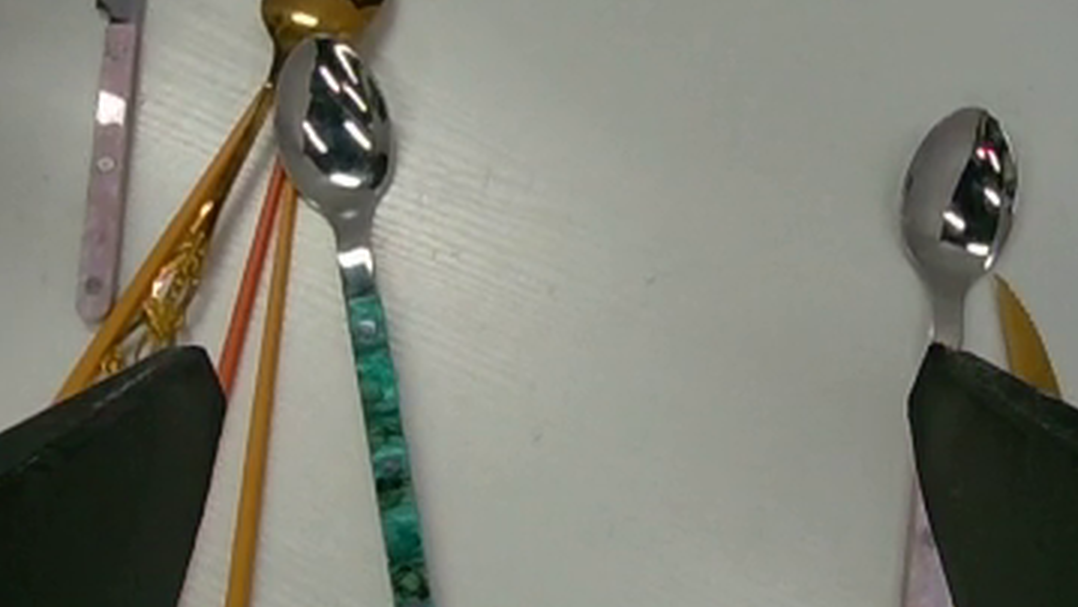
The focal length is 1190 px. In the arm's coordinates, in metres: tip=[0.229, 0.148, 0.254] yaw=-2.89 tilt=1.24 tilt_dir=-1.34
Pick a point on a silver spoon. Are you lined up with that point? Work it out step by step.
Silver spoon: at (959, 190)
Where the gripper would land if it went straight down: (528, 566)
Gap right in the picture ≈ 0.150 m
Gap up in the picture ≈ 0.126 m
Picture right, in the arm's axes = (cos(yaw), sin(yaw)) = (cos(-2.89), sin(-2.89)) = (-0.969, -0.249)
Picture up, in the arm's axes = (-sin(yaw), cos(yaw)) = (0.249, -0.969)
Move = gap right · picture right + gap up · picture up = 0.150 · (-0.969, -0.249) + 0.126 · (0.249, -0.969) = (-0.114, -0.159) m
Goal = tip + move = (0.229, 0.148) + (-0.114, -0.159) = (0.115, -0.011) m
Length of the move = √((-0.114)² + (-0.159)²) = 0.196 m
Lined up (within 0.02 m)? 0.196 ≥ 0.02, so no
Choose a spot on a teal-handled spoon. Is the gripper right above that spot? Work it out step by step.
Teal-handled spoon: at (373, 395)
Where the gripper would land if it went straight down: (528, 566)
Gap right in the picture ≈ -0.052 m
Gap up in the picture ≈ 0.055 m
Picture right, in the arm's axes = (cos(yaw), sin(yaw)) = (cos(-2.89), sin(-2.89)) = (-0.969, -0.249)
Picture up, in the arm's axes = (-sin(yaw), cos(yaw)) = (0.249, -0.969)
Move = gap right · picture right + gap up · picture up = -0.052 · (-0.969, -0.249) + 0.055 · (0.249, -0.969) = (0.064, -0.040) m
Goal = tip + move = (0.229, 0.148) + (0.064, -0.040) = (0.293, 0.108) m
Length of the move = √(0.064² + (-0.040)²) = 0.075 m
Lined up (within 0.02 m)? 0.075 ≥ 0.02, so no
